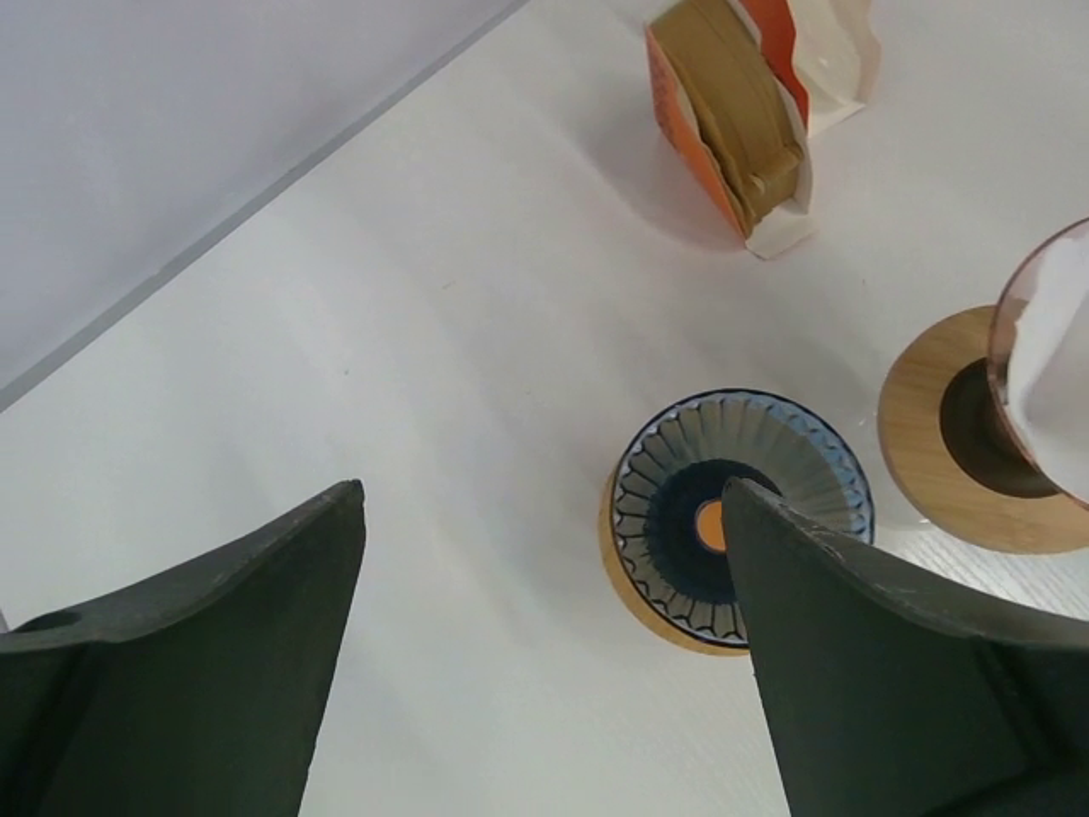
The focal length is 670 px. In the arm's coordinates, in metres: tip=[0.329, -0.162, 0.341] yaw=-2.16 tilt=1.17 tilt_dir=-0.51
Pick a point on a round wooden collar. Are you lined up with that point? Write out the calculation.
Round wooden collar: at (992, 519)
Going straight down, the gripper lands at: (632, 569)
Gap right in the picture ≈ 0.174 m
Gap up in the picture ≈ 0.012 m
Picture right, in the arm's axes = (cos(yaw), sin(yaw)) = (cos(-2.16), sin(-2.16)) = (-0.556, -0.831)
Picture up, in the arm's axes = (-sin(yaw), cos(yaw)) = (0.831, -0.556)
Move = gap right × picture right + gap up × picture up = 0.174 × (-0.556, -0.831) + 0.012 × (0.831, -0.556) = (-0.087, -0.151) m
Goal = tip + move = (0.329, -0.162) + (-0.087, -0.151) = (0.242, -0.313) m
Distance to move = √((-0.087)² + (-0.151)²) = 0.174 m
Lined up (within 0.02 m)? 0.174 ≥ 0.02, so no
